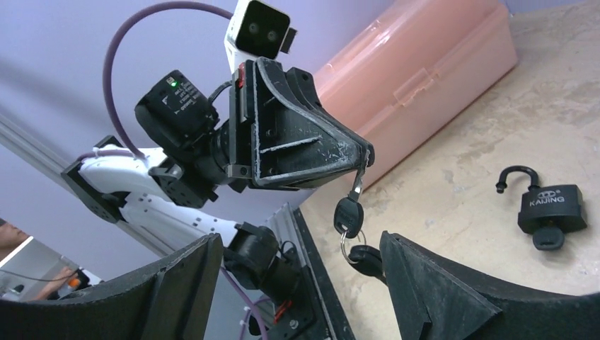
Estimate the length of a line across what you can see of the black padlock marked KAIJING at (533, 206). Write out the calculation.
Actual span ≈ 6.1 cm
Edges: (517, 220), (562, 185)
Span in pixels = √((562 − 517)² + (220 − 185)²) = 57 px
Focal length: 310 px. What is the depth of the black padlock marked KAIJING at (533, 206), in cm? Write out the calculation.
Distance = focal length × actual span ÷ span in pixels = 310 × 6.1 ÷ 57 = 33.2 cm
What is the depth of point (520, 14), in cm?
71.2
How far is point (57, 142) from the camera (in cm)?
66.8
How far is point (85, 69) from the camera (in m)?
0.63
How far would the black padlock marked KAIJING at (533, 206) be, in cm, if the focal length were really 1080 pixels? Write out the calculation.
Distance = focal length × actual span ÷ span in pixels = 1080 × 6.1 ÷ 57 = 115.6 cm
